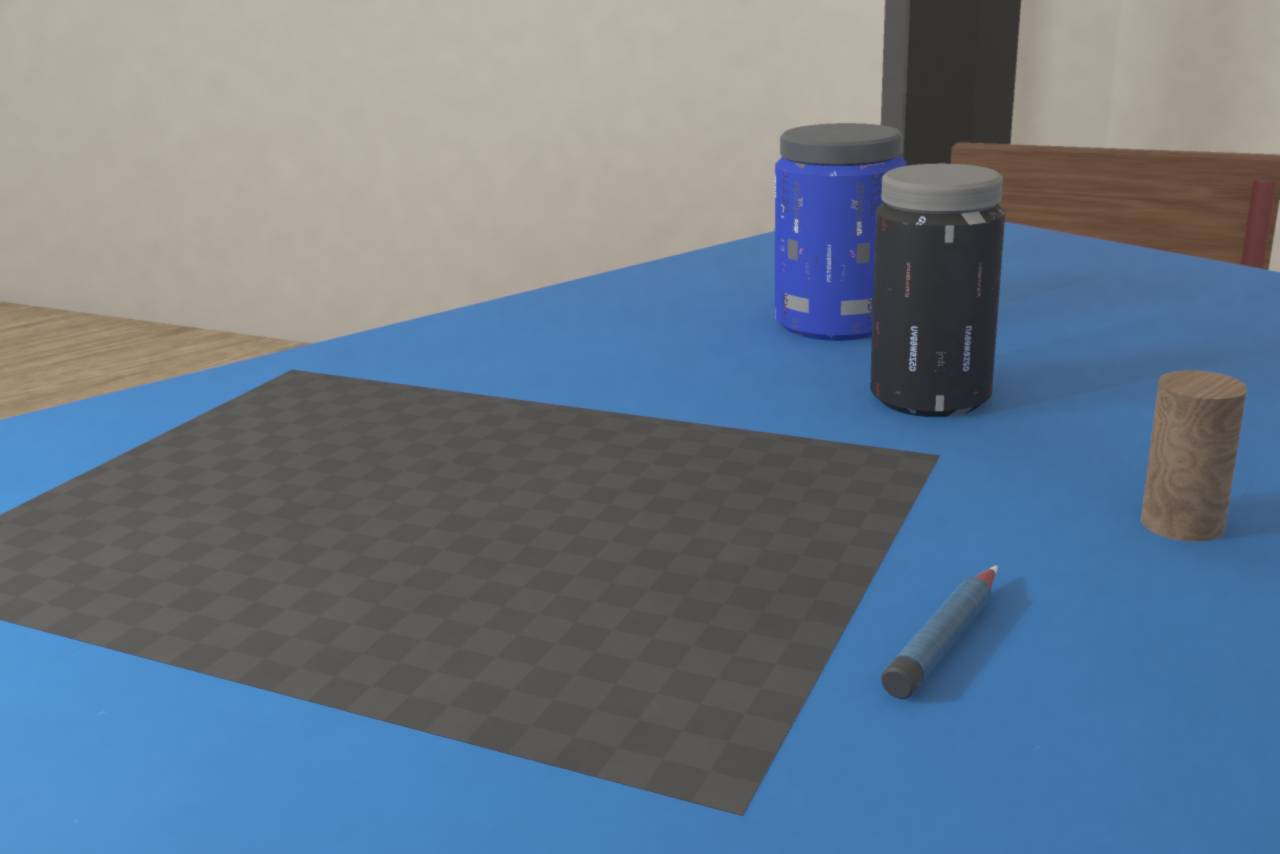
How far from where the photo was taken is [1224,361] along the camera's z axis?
74.7 cm

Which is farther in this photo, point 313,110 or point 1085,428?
point 313,110

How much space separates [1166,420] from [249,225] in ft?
11.565

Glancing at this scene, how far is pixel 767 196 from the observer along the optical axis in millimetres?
2949

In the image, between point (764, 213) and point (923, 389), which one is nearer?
point (923, 389)

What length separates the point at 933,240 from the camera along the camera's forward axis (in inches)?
25.21

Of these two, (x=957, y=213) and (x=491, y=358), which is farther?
(x=491, y=358)

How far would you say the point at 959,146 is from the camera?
5.670ft

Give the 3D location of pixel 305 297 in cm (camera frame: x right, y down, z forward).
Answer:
(-100.7, -39.0, 371.4)

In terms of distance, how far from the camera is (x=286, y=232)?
3654mm

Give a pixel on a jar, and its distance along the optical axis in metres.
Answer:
(829,226), 0.777 metres

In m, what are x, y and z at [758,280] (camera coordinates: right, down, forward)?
(0.091, -0.113, 0.952)

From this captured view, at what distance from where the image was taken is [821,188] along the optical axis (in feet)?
2.526

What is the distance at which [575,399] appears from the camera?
730mm

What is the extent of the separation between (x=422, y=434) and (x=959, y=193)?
1.036 feet

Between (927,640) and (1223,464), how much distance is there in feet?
0.568

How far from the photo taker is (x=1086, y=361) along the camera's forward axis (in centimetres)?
75.6

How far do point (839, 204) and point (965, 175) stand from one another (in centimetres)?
12.7
